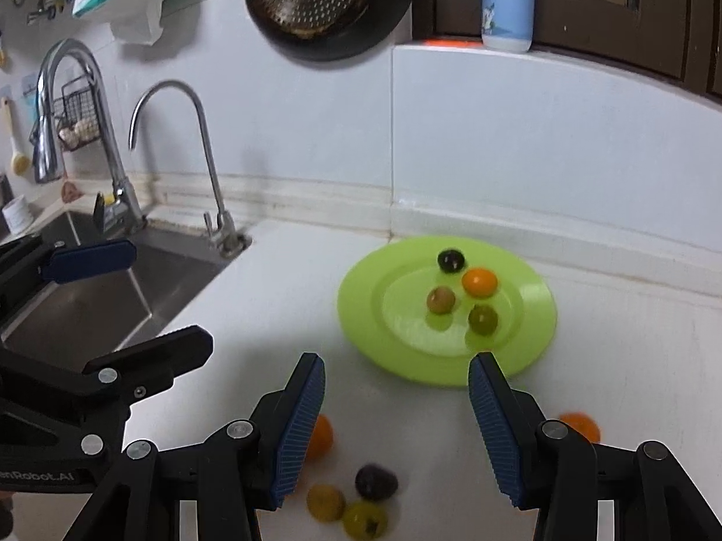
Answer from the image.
What would you say the width of the green plate is? [cm] 21.3
Based on this photo, what's the distance between the metal tap at (227, 238) and the glossy black round fruit at (377, 483)? [cm] 38.7
How much distance separates the camera from the glossy black round fruit at (377, 483)? [cm] 19.8
